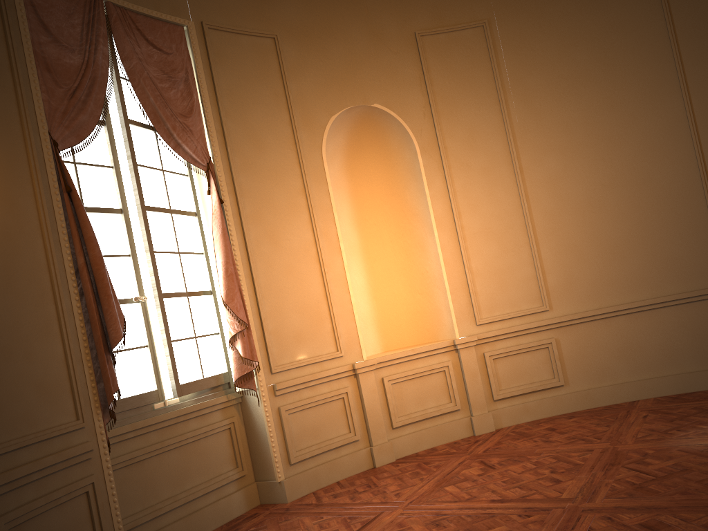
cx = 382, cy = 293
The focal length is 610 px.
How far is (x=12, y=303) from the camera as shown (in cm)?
309

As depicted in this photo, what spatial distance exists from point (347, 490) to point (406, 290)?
81.7 inches

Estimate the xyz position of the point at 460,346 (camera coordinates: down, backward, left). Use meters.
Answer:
(0.47, -5.57, -0.71)

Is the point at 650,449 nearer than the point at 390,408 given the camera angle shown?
Yes

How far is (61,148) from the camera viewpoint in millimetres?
3656

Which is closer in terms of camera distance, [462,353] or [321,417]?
[321,417]

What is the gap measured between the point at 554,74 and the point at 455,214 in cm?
163

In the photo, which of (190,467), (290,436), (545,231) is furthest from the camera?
(545,231)

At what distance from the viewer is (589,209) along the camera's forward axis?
18.8 ft

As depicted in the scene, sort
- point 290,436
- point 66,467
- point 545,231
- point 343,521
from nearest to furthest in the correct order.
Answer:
point 66,467 < point 343,521 < point 290,436 < point 545,231

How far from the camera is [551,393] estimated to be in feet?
18.8

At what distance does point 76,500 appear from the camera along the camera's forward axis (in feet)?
10.6

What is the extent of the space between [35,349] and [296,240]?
2316mm

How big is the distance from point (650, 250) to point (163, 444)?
442 centimetres

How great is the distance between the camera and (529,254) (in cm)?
577

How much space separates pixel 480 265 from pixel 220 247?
7.99ft

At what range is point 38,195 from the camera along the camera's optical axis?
3387 mm

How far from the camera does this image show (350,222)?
230 inches

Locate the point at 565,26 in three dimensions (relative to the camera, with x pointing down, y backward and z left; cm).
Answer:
(-251, -575, -172)

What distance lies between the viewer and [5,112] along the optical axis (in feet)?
10.8

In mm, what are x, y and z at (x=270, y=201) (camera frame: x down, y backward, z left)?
(-750, -4984, 907)

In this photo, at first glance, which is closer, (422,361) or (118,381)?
(118,381)

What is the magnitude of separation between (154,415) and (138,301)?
30.6 inches
